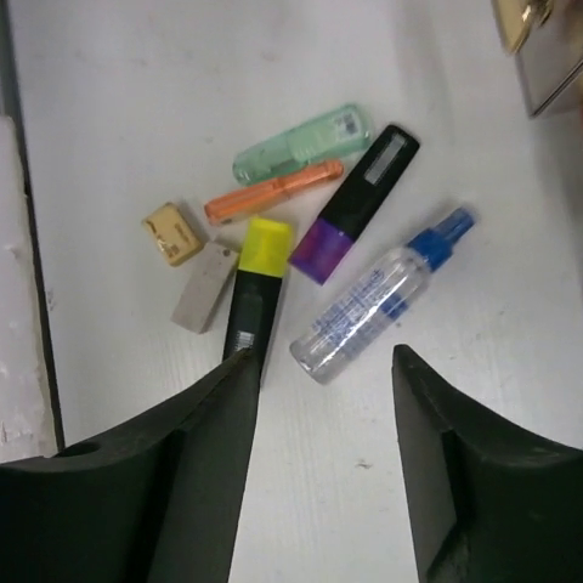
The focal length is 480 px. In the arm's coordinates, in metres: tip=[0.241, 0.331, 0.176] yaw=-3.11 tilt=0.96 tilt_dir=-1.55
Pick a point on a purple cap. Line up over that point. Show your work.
Purple cap: pixel (324, 245)
Going straight down, the gripper lands at: (332, 347)
Error right in the picture: about -0.003 m
Error up in the picture: about 0.059 m
Picture right, in the arm's axes = (cos(yaw), sin(yaw)) = (cos(-3.11), sin(-3.11)) = (-1.000, -0.032)
Picture up, in the arm's axes = (-sin(yaw), cos(yaw)) = (0.032, -1.000)
Move = error right * picture right + error up * picture up = -0.003 * (-1.000, -0.032) + 0.059 * (0.032, -1.000) = (0.005, -0.059) m
Goal = tip + move = (0.241, 0.331) + (0.005, -0.059) = (0.246, 0.272) m
Length of the move = sqrt(0.005^2 + (-0.059)^2) = 0.059 m
Lined up before the move (within 0.02 m)? 0.059 >= 0.02, so no
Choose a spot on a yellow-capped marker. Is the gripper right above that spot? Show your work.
Yellow-capped marker: pixel (269, 242)
Going straight down, the gripper lands at: (332, 347)
Error right in the picture: about -0.036 m
Error up in the picture: about 0.062 m
Picture right, in the arm's axes = (cos(yaw), sin(yaw)) = (cos(-3.11), sin(-3.11)) = (-1.000, -0.032)
Picture up, in the arm's axes = (-sin(yaw), cos(yaw)) = (0.032, -1.000)
Move = error right * picture right + error up * picture up = -0.036 * (-1.000, -0.032) + 0.062 * (0.032, -1.000) = (0.038, -0.061) m
Goal = tip + move = (0.241, 0.331) + (0.038, -0.061) = (0.279, 0.270) m
Length of the move = sqrt(0.038^2 + (-0.061)^2) = 0.072 m
Lined up (within 0.02 m)? 0.072 >= 0.02, so no
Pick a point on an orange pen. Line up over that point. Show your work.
Orange pen: pixel (233, 207)
Going straight down, the gripper lands at: (332, 347)
Error right in the picture: about -0.054 m
Error up in the picture: about 0.081 m
Picture right, in the arm's axes = (cos(yaw), sin(yaw)) = (cos(-3.11), sin(-3.11)) = (-1.000, -0.032)
Picture up, in the arm's axes = (-sin(yaw), cos(yaw)) = (0.032, -1.000)
Move = error right * picture right + error up * picture up = -0.054 * (-1.000, -0.032) + 0.081 * (0.032, -1.000) = (0.057, -0.079) m
Goal = tip + move = (0.241, 0.331) + (0.057, -0.079) = (0.298, 0.252) m
Length of the move = sqrt(0.057^2 + (-0.079)^2) = 0.097 m
Lined up before the move (within 0.02 m)? 0.097 >= 0.02, so no
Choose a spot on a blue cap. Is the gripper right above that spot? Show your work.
Blue cap: pixel (432, 243)
Going straight down, the gripper lands at: (332, 347)
Error right in the picture: about 0.058 m
Error up in the picture: about 0.058 m
Picture right, in the arm's axes = (cos(yaw), sin(yaw)) = (cos(-3.11), sin(-3.11)) = (-1.000, -0.032)
Picture up, in the arm's axes = (-sin(yaw), cos(yaw)) = (0.032, -1.000)
Move = error right * picture right + error up * picture up = 0.058 * (-1.000, -0.032) + 0.058 * (0.032, -1.000) = (-0.056, -0.060) m
Goal = tip + move = (0.241, 0.331) + (-0.056, -0.060) = (0.185, 0.271) m
Length of the move = sqrt((-0.056)^2 + (-0.060)^2) = 0.082 m
Lined up (within 0.02 m)? 0.082 >= 0.02, so no
